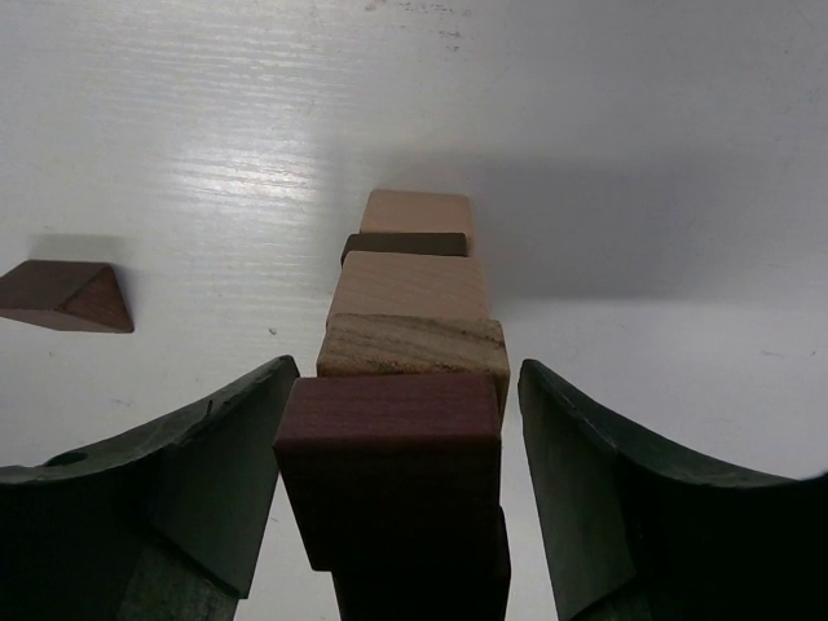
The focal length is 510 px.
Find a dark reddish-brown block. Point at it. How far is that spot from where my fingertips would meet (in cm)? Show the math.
Where the fingertips would meet: pixel (406, 371), depth ≈ 14.9 cm
Dark reddish-brown block: pixel (390, 458), depth ≈ 6.7 cm
Ahead = object depth − fingertip depth = 6.7 − 14.9 = -8.2 cm
Right of the fingertips ≈ 0.1 cm
Down from the fingertips ≈ 0.1 cm
Total distance = √(ahead² + right² + down²) = √((-8.2)² + 0.1² + 0.1²) = 8.2 cm
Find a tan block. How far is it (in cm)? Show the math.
Pixel: (381, 283)
Opposite edges: (338, 284), (484, 284)
Apparent span = 484 − 338 = 146 px
Real span ≈ 2.9 cm
Depth = focal length × real span / apparent span = 510 × 2.9 / 146 = 10.1 cm
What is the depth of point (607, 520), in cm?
7.8
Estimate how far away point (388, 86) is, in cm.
13.8
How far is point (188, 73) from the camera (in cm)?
13.7
